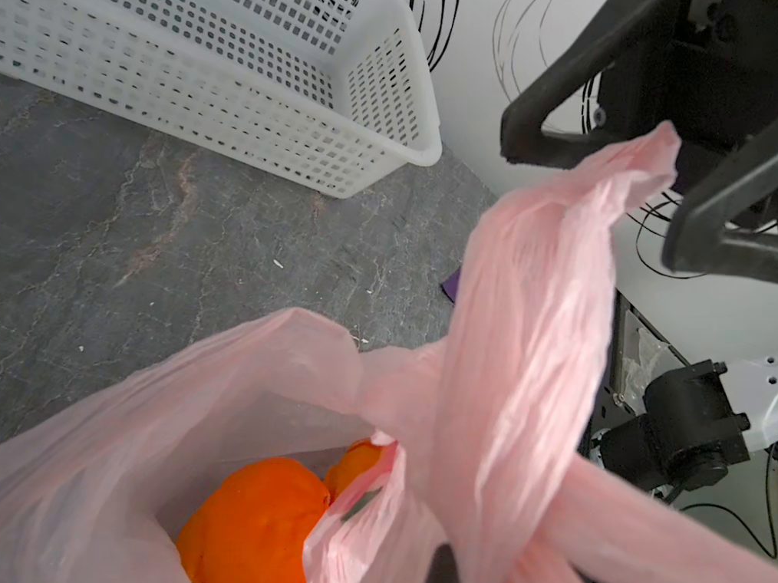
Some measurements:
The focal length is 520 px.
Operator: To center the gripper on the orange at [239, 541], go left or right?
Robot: left
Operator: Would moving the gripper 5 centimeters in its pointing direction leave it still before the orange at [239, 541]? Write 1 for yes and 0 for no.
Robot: 1
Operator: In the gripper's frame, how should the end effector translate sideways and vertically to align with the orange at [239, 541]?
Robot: 10.3 centimeters left, 12.6 centimeters down
